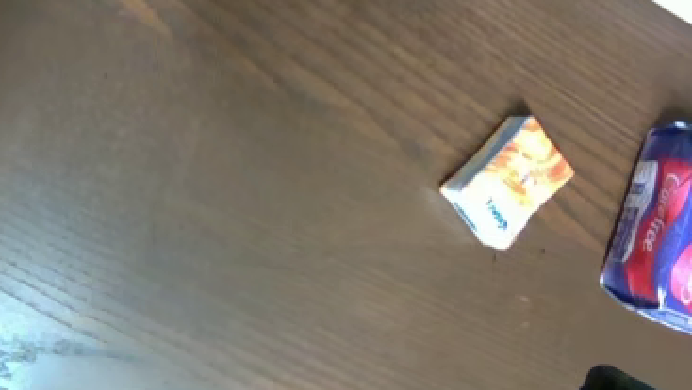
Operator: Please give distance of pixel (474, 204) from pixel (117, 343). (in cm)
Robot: 23
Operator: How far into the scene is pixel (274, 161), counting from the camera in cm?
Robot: 38
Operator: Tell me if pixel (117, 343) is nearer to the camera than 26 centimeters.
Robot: no
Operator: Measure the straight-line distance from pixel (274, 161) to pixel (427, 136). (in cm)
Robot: 10
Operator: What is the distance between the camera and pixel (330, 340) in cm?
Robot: 40
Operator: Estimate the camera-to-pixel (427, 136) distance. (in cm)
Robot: 41
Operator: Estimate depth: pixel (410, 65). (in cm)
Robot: 41
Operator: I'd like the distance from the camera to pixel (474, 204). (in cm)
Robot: 39
